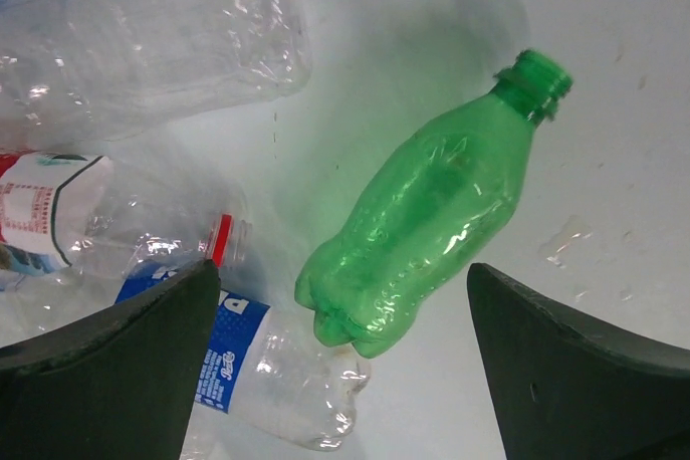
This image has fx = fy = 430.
Input: Sideways move to line up with the green bottle at 436,204, please.
Output: 0.041 m right.
Input: 0.098 m forward along the gripper axis — would that still leave it short of the green bottle at 436,204?
Output: No.
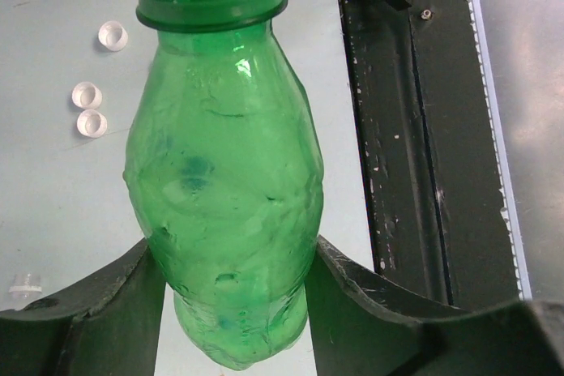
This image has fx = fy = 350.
Input: Sideways move to line up with the white bottle cap at 111,32, please.
Output: 0.153 m left.
Input: 0.4 m forward along the gripper axis — would that still leave it short of the white bottle cap at 111,32?
Output: No.
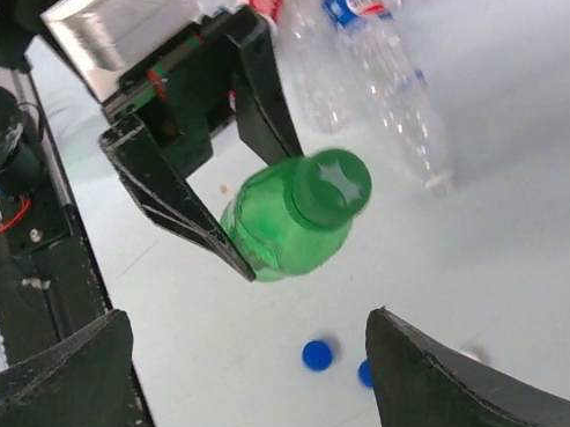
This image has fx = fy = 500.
Input: Sideways move to line up with the green cap at 332,179, please.
Output: 0.033 m right.
Input: 0.1 m forward along the gripper axis — would that still leave it short of the blue cap at 318,354?
Output: Yes.
